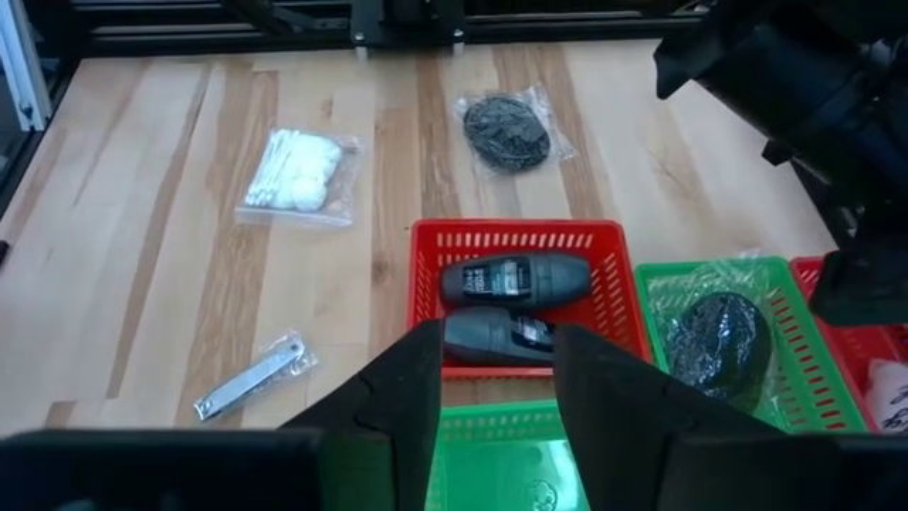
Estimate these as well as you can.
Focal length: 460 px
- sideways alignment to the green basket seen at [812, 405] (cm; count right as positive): 22.2
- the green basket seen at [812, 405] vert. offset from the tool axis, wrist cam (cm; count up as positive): -13.9
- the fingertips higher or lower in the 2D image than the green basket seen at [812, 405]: higher
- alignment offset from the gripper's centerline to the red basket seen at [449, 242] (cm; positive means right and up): (-1.6, -5.6)
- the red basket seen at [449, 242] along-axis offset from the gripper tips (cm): 23.4
